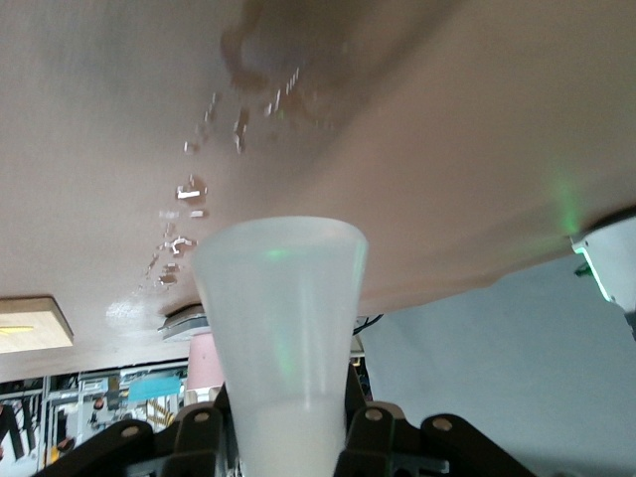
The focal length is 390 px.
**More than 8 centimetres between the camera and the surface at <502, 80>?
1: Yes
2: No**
1

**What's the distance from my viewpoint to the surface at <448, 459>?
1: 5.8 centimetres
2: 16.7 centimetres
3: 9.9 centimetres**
3

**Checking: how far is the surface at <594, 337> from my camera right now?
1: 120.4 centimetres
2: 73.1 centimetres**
1

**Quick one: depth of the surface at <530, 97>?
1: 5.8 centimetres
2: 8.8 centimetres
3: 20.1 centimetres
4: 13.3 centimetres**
3

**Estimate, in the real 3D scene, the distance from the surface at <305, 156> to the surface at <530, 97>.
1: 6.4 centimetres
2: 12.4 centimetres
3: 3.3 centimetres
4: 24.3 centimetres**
2

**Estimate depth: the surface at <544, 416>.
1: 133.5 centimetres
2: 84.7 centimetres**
1

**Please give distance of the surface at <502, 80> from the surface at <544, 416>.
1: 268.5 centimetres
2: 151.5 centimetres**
2

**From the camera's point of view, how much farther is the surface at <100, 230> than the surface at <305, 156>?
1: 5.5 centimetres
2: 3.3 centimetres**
1

